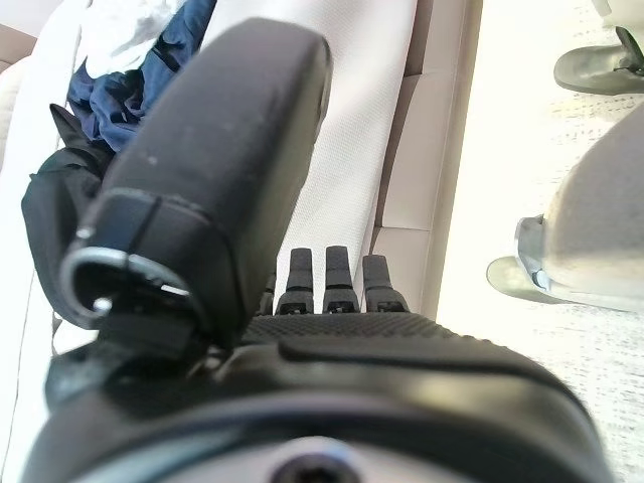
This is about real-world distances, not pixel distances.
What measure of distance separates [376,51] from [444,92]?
112 mm

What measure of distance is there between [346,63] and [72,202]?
1.266ft

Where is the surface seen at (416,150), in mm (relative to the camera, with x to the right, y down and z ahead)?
(161, -122, 416)

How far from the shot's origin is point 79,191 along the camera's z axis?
39.4 centimetres

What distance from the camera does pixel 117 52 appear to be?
0.420m

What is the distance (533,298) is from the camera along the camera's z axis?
0.543 m

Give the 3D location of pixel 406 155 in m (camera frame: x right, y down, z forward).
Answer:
(0.148, -0.115, 0.417)

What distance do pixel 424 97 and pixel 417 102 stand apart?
0.46 inches

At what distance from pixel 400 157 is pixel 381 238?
0.115 metres

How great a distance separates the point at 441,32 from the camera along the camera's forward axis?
1.369ft

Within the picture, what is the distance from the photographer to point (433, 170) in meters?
0.414

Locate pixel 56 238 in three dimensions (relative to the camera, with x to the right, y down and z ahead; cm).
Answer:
(-30.0, -0.1, 37.8)

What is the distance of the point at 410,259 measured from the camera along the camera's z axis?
0.414 metres

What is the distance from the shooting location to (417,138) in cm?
41.6

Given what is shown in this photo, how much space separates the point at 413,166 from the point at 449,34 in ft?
0.619

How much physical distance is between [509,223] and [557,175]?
11.1 cm

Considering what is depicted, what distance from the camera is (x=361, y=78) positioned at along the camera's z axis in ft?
1.234

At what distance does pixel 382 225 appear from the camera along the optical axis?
0.421 meters
